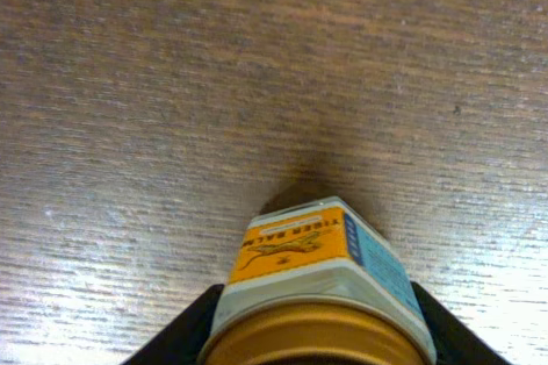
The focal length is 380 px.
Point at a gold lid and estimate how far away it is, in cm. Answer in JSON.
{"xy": [312, 335], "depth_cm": 5.9}
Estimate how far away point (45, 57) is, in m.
0.09
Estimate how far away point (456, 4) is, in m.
0.08
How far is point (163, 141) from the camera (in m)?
0.09
